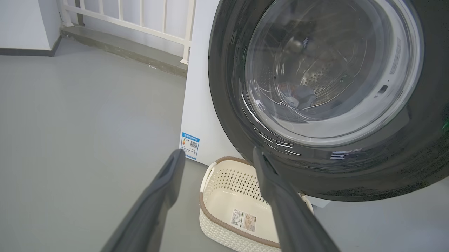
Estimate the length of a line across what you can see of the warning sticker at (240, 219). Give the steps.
True size ≈ 7.6 cm
Edge pixels: (231, 216), (255, 224)
Size in the image = √((255 − 231)² + (224 − 216)²) = 25 px
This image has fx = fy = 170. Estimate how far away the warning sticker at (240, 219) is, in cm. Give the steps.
Distance from the camera = focal length × true size ÷ size in the image = 170 × 7.6 ÷ 25 = 51.7 cm
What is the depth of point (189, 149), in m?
0.621
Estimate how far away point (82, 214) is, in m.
0.433
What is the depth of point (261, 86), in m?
0.453
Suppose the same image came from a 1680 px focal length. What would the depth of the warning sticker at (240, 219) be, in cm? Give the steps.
Distance from the camera = focal length × true size ÷ size in the image = 1680 × 7.6 ÷ 25 = 510.7 cm
